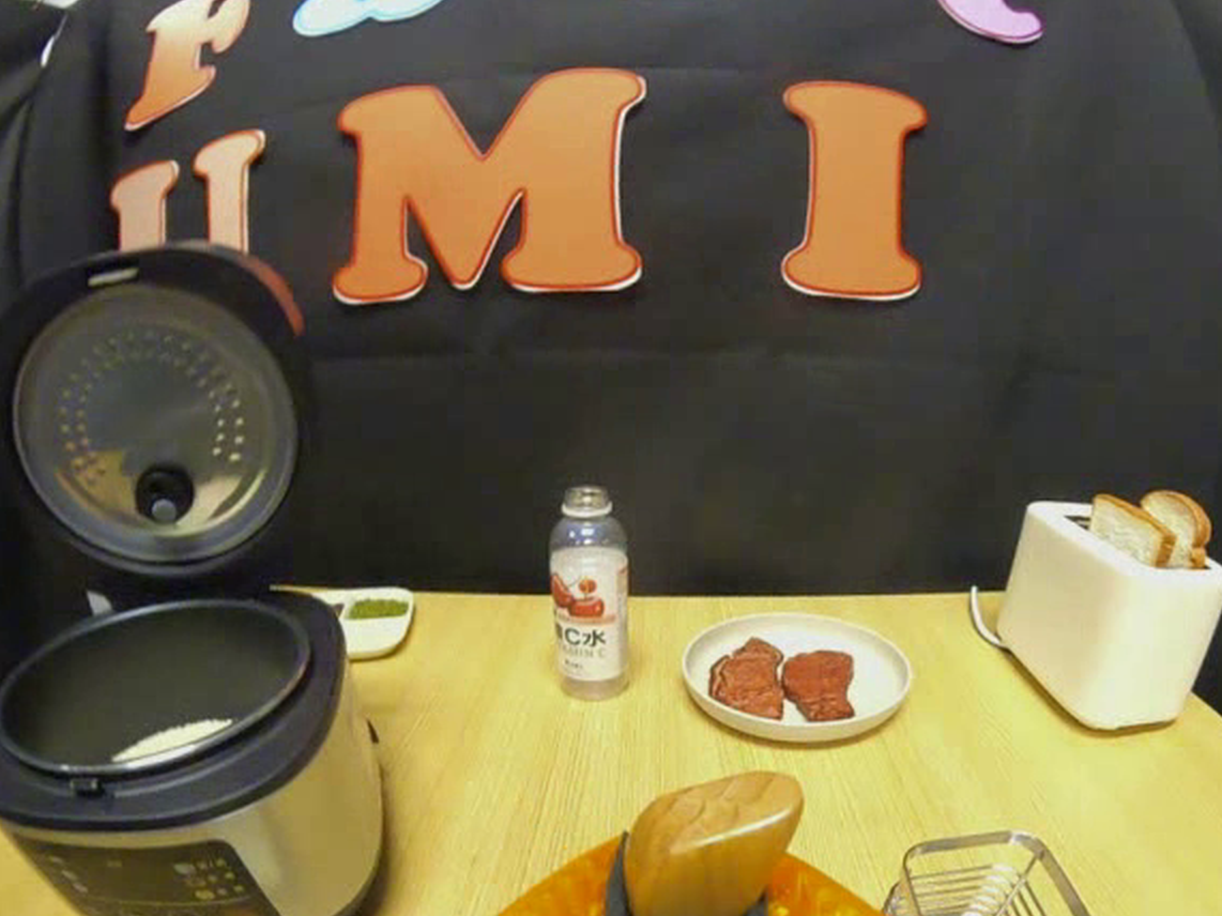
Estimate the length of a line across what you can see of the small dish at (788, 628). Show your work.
Physical size: about 21.2 cm
Edge pixels: (683, 669), (911, 686)
Apparent size = sqrt((911 - 683)^2 + (686 - 669)^2) = 229 px
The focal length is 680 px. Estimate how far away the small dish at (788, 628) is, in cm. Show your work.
Depth = focal length * physical size / apparent size = 680 * 21.2 / 229 = 63.0 cm
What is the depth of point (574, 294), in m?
0.72
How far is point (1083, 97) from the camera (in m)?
0.60
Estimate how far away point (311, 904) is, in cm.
25.8
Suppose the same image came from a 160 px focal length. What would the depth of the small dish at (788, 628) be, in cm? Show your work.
Depth = focal length * physical size / apparent size = 160 * 21.2 / 229 = 14.8 cm
